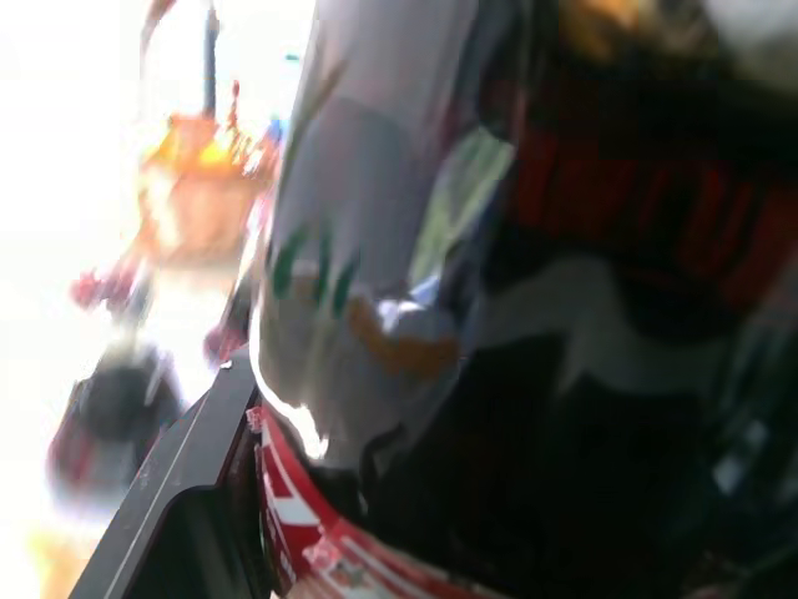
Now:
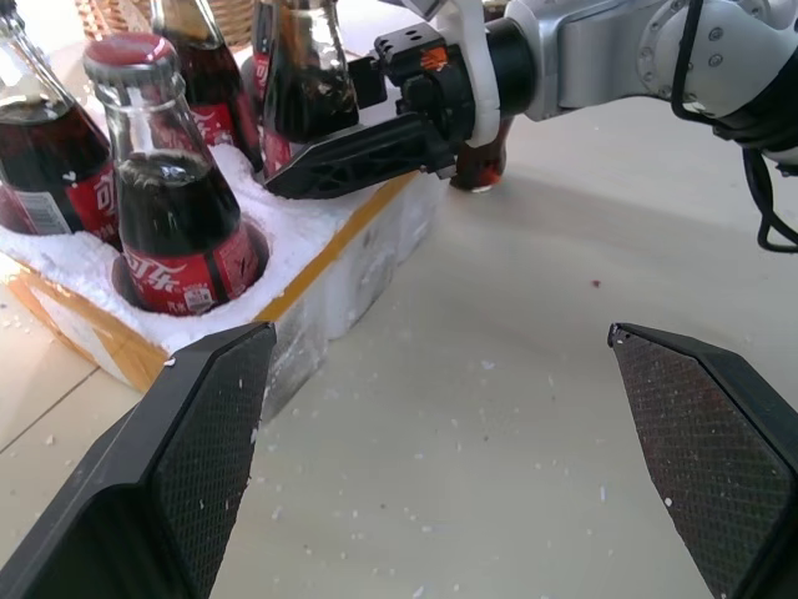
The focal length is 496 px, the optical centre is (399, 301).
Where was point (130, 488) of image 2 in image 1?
on the gripper
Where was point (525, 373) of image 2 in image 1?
out of view
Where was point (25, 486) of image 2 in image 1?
out of view
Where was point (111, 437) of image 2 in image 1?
on the gripper
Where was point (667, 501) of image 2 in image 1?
on the gripper
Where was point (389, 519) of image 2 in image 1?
out of view
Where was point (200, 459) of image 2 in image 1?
on the gripper
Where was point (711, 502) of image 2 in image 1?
on the gripper
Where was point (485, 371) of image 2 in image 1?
out of view
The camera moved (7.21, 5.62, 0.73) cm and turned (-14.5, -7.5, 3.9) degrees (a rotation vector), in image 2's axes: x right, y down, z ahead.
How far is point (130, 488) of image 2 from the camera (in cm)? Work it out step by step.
In image 1: it moves with the camera, so can't triangulate
Depth: about 5.6 cm
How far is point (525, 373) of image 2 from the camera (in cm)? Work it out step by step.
In image 1: out of view, so can't triangulate
Depth: about 29.5 cm
